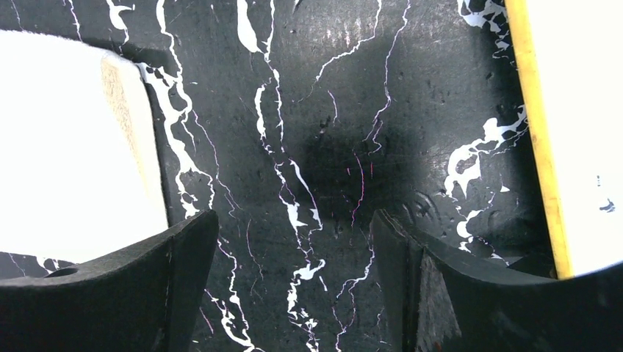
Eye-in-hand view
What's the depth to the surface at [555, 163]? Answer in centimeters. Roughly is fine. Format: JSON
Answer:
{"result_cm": 12}
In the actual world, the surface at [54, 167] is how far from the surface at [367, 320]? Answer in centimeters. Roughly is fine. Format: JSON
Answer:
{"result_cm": 22}
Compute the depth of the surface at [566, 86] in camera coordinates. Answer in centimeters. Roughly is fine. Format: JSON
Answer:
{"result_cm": 11}
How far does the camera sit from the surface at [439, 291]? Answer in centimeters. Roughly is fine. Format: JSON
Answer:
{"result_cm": 8}
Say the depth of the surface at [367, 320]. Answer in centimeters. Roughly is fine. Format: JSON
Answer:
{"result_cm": 20}
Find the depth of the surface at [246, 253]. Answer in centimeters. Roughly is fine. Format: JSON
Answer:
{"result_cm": 20}
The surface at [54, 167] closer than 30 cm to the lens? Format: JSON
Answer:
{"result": true}
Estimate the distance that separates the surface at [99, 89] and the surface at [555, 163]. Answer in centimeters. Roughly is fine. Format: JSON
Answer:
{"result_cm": 22}
